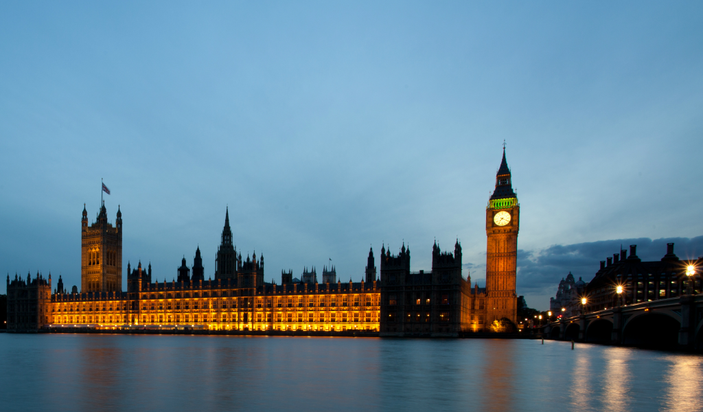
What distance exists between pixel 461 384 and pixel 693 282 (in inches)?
1867

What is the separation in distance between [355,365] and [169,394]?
1978cm

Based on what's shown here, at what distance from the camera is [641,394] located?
2939 centimetres

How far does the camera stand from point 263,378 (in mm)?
35188

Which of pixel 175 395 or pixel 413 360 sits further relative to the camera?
pixel 413 360

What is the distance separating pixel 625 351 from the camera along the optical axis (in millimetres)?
66312

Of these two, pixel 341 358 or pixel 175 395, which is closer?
pixel 175 395

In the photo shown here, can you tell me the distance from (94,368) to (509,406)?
105ft

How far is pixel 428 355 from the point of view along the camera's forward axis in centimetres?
5844

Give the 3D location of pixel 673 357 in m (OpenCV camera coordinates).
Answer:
(32.91, 15.49, 54.72)

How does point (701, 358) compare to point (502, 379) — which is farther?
point (701, 358)

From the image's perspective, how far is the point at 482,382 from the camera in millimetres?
34531

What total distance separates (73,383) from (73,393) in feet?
14.8

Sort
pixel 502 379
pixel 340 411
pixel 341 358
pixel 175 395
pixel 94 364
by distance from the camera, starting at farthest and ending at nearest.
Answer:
pixel 341 358 > pixel 94 364 > pixel 502 379 > pixel 175 395 > pixel 340 411

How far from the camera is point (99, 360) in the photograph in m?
48.8

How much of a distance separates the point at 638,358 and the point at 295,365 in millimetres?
35236

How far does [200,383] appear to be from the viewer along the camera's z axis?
32.6 m

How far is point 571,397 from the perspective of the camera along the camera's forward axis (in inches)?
1117

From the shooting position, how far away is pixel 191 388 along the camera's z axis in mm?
30484

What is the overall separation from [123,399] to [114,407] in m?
2.30

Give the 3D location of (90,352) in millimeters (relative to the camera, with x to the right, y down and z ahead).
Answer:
(-29615, 16661, 60781)

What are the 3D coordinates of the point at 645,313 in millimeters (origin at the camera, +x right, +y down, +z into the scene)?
(35072, 12809, 63750)

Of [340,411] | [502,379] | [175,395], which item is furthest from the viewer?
[502,379]
